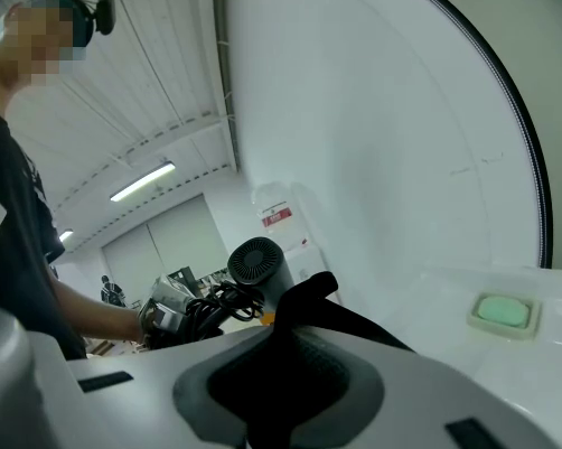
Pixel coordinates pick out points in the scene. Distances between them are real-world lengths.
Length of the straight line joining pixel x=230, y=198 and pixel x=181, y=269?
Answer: 1.8m
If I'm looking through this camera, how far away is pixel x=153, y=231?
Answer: 3.6m
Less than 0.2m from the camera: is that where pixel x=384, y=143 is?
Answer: No
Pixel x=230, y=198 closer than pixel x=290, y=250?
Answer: No
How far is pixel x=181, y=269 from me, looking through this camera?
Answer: 2.8m
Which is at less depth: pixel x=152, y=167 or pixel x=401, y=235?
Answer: Pixel x=401, y=235
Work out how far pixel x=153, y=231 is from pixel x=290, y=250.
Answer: 4.0m
